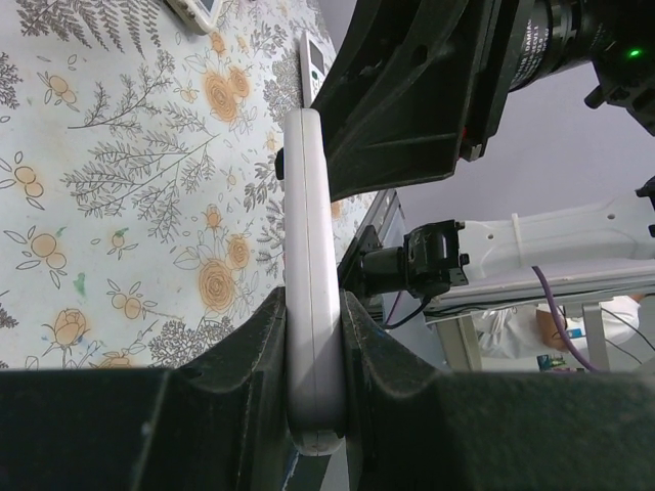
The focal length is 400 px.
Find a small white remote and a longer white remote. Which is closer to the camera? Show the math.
Small white remote: at (312, 60), depth ≈ 51.3 cm
Longer white remote: at (314, 352), depth ≈ 10.7 cm
Comparison: 10.7 < 51.3
Answer: longer white remote
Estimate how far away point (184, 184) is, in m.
0.300
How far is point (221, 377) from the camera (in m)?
0.070
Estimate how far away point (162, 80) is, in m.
0.299
